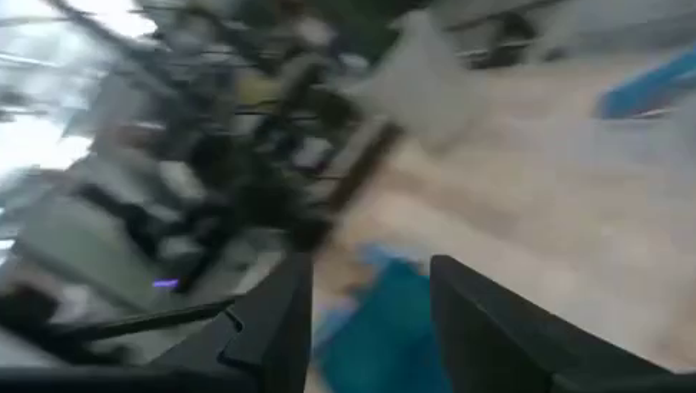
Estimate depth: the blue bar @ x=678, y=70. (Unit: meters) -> 0.35m
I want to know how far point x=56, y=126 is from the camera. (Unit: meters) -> 2.87m
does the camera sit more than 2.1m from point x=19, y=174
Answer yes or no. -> yes
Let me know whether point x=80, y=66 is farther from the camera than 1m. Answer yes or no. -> yes
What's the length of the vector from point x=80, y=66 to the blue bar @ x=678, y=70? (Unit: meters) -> 3.16m
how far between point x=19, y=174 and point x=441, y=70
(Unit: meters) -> 3.21m
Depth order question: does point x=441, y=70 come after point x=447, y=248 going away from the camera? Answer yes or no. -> yes
